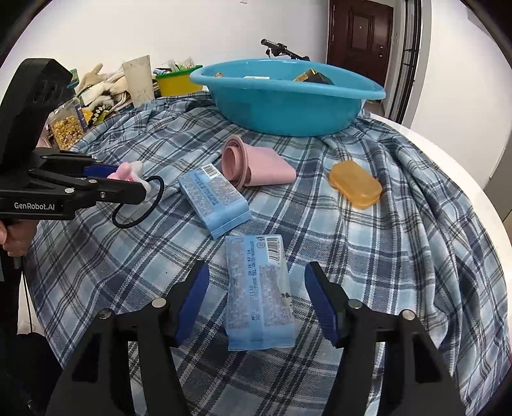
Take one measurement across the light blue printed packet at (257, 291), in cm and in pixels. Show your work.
True span: about 4.1 cm
Edge pixels: (227, 293), (290, 290)
Span in pixels = sqrt((290 - 227)^2 + (293 - 290)^2) = 63 px
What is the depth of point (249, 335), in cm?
10.2
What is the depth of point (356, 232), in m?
0.168
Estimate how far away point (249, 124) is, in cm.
27.6
